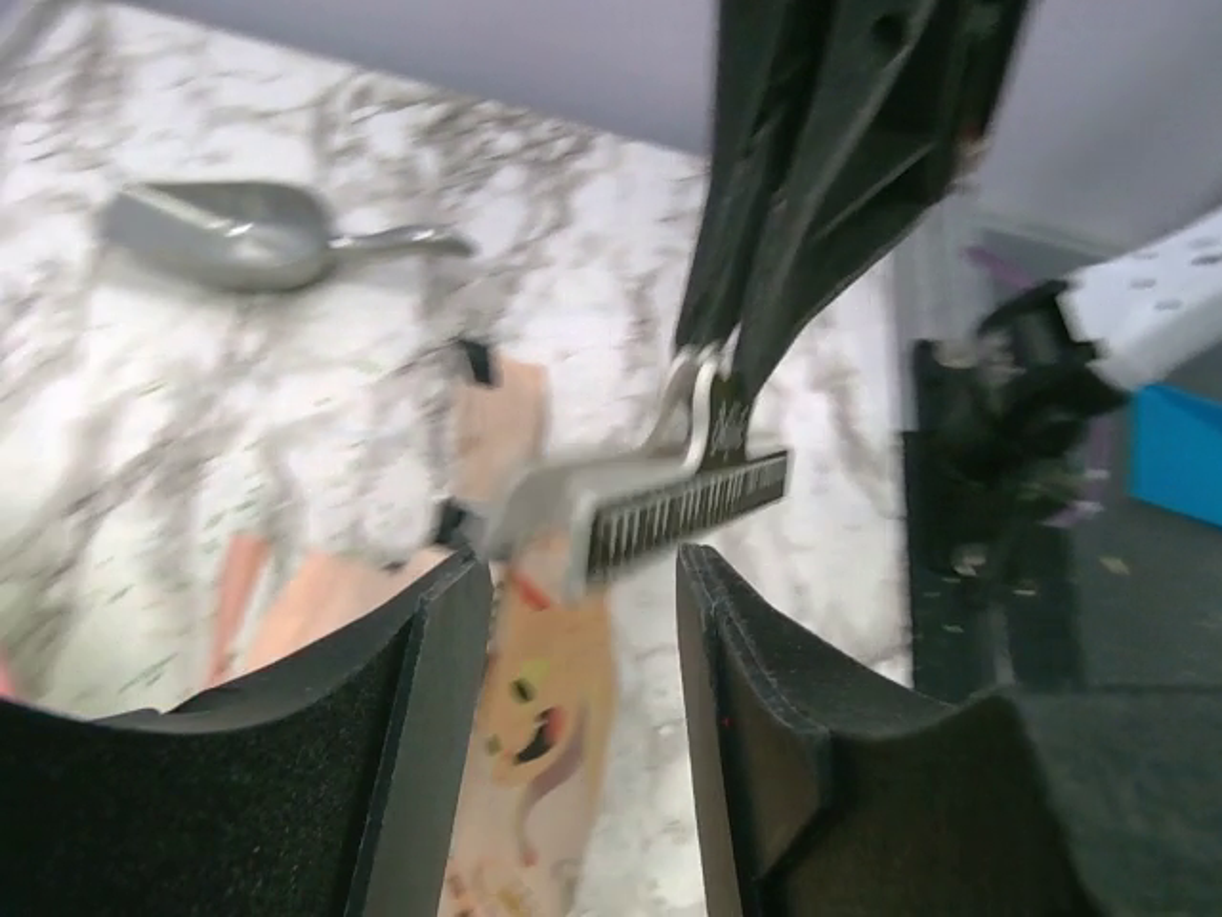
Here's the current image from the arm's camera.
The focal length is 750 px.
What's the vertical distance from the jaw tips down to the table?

29.2 cm

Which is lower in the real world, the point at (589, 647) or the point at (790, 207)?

the point at (589, 647)

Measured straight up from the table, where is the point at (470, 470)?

17.4 cm

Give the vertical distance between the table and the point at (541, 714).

9.9 cm

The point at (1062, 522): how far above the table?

0.0 cm

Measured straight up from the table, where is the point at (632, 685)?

0.0 cm

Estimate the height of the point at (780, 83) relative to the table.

33.5 cm

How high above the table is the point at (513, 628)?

12.4 cm

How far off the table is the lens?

43.1 cm

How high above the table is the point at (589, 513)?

31.3 cm

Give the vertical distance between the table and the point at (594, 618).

9.2 cm

